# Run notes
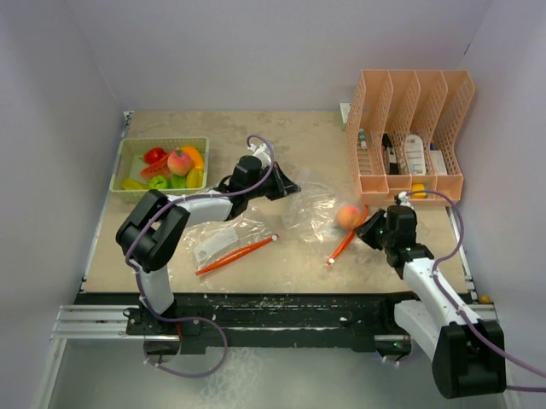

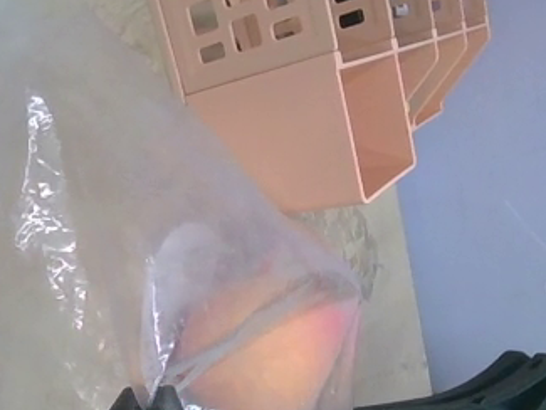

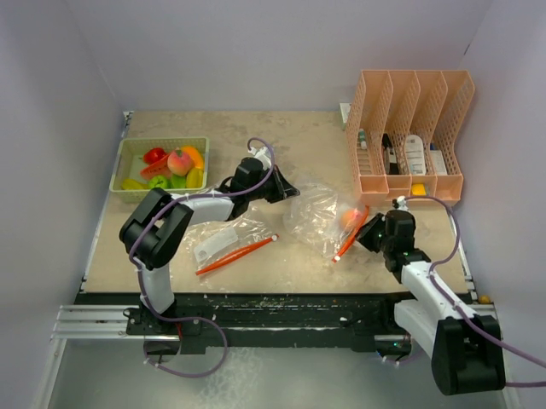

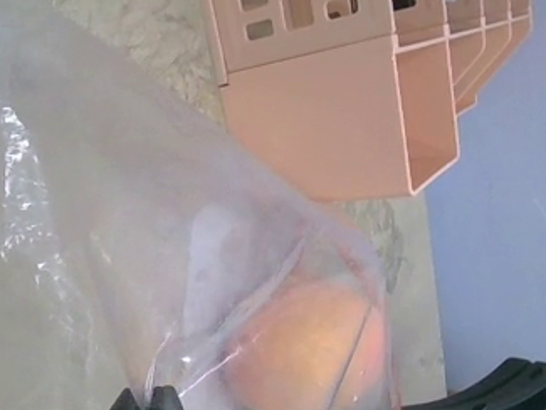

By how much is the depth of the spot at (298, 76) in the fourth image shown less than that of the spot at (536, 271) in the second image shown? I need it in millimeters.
313
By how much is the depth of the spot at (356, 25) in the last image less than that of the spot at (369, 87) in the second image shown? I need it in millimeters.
84
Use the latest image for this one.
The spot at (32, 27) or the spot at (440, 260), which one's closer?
spot at (32, 27)
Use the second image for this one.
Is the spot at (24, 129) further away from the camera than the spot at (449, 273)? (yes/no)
No.
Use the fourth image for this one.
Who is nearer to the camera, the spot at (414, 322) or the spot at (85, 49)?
spot at (85, 49)
